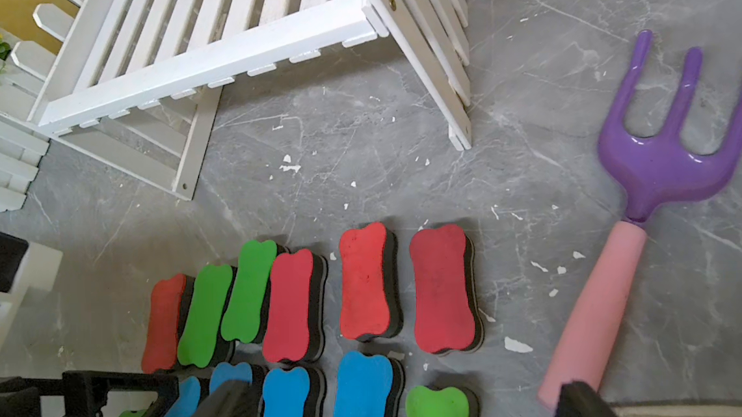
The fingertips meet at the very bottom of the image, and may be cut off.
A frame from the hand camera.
**Question:** Which way is the green eraser at (246,309) from the fingertips, left or right, and how far (cm)? Digits only. Positive means right.
**Answer:** -11

**Question:** Distance, please: fingertips to the purple rake at (662,174). Measure in cm. Digits only.
**Answer:** 22

